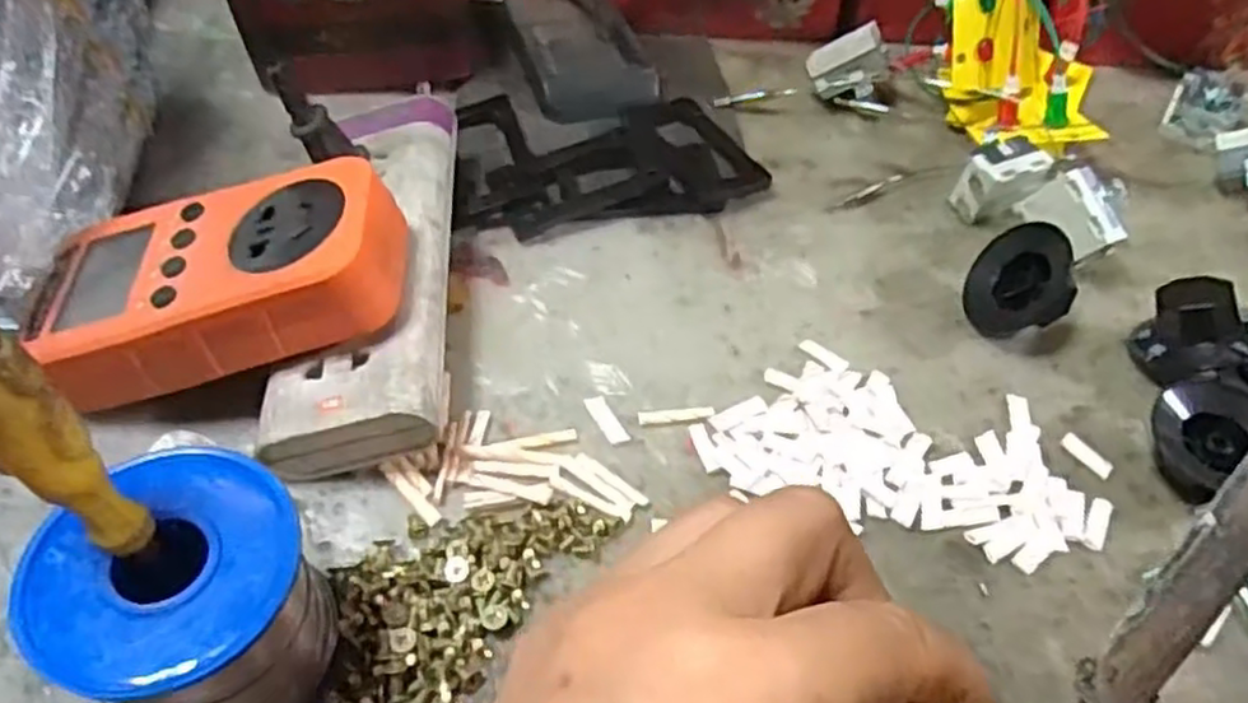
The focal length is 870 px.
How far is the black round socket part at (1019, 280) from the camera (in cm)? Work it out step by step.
Edges: (1016, 225), (1016, 333)
True size ≈ 4.5 cm
Apparent size = 333 - 225 = 108 px
Depth = focal length · true size / apparent size = 870 · 4.5 / 108 = 36.2 cm
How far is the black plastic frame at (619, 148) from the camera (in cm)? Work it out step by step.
Edges: (456, 166), (769, 172)
True size ≈ 15.0 cm
Apparent size = √((769 - 456)² + (172 - 166)²) = 313 px
Depth = focal length · true size / apparent size = 870 · 15.0 / 313 = 41.7 cm
